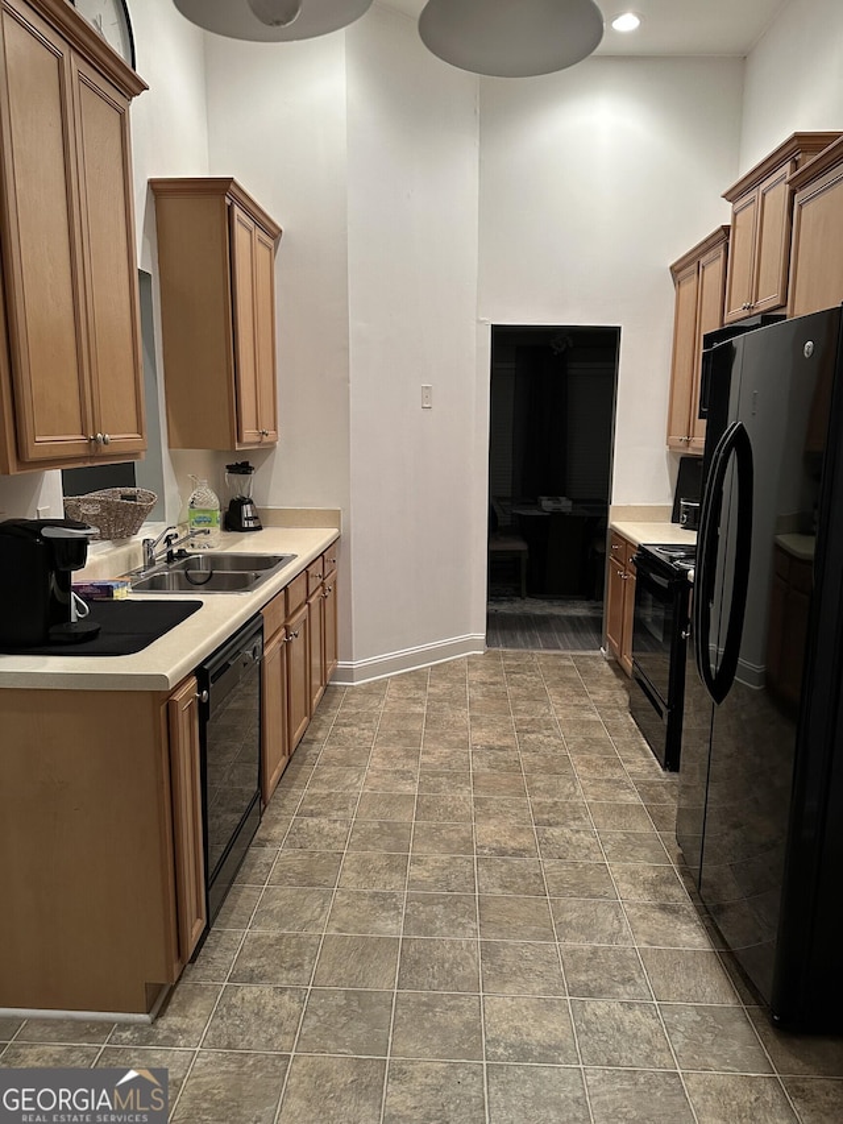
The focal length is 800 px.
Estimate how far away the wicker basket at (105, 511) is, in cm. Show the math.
Edge pixels: (63, 502), (157, 502)
True size ≈ 36.4 cm
Size in the image = 157 - 63 = 94 px
Distance from the camera = focal length × true size / size in the image = 800 × 36.4 / 94 = 309.8 cm
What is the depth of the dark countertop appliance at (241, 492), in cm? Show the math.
Edge pixels: (235, 461), (243, 532)
True size ≈ 38.8 cm
Size in the image = √((243 - 235)² + (532 - 461)²) = 71 px
Distance from the camera = focal length × true size / size in the image = 800 × 38.8 / 71 = 437.2 cm
